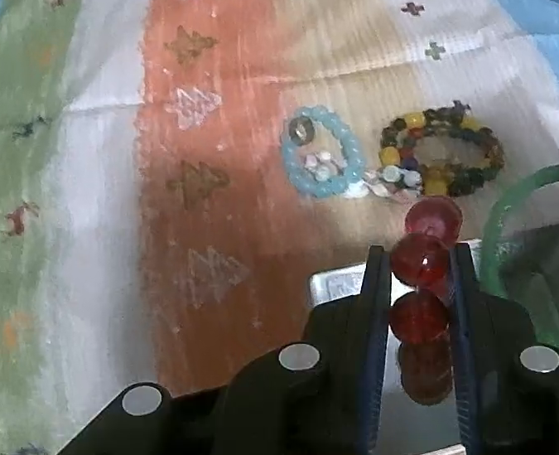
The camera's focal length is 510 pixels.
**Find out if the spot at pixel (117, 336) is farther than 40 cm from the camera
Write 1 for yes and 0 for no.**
0

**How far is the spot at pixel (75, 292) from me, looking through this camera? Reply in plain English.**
In this image, the depth of the spot at pixel (75, 292) is roughly 29.8 cm.

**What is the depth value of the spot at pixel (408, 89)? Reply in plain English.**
The spot at pixel (408, 89) sits 35.2 cm from the camera.

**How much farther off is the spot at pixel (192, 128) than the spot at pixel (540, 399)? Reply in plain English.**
The camera's distance to the spot at pixel (192, 128) is greater than its distance to the spot at pixel (540, 399) by 28.4 cm.

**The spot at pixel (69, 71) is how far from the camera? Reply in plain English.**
The camera's distance to the spot at pixel (69, 71) comes out to 38.7 cm.

